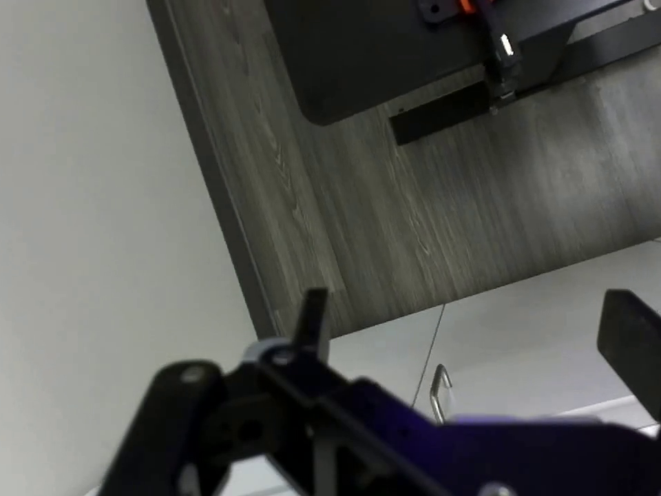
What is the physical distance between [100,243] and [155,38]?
0.868 metres

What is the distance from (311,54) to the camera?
0.523 meters

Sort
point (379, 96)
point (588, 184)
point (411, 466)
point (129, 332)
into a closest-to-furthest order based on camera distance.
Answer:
point (411, 466) < point (379, 96) < point (129, 332) < point (588, 184)

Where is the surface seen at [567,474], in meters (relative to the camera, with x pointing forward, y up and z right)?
(0.080, -0.037, 0.039)

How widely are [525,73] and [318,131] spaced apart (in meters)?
0.645

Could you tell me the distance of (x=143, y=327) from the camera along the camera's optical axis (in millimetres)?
1016

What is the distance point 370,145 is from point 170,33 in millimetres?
696

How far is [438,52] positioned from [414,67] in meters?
0.027

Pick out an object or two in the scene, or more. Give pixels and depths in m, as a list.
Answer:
- bar handle [435,400]: 0.488 m
- floor [544,185]: 1.271 m

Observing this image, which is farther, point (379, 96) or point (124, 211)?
point (124, 211)

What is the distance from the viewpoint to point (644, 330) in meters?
0.128

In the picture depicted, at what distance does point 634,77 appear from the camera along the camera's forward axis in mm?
1193

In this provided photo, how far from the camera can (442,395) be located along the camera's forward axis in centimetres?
54.1

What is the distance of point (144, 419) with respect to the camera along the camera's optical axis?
97mm

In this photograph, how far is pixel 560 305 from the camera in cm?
79.7

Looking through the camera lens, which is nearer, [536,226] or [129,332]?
[129,332]

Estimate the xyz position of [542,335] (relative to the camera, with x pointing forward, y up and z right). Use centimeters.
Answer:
(66.7, -11.9, 28.8)

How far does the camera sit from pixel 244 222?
1.536 metres
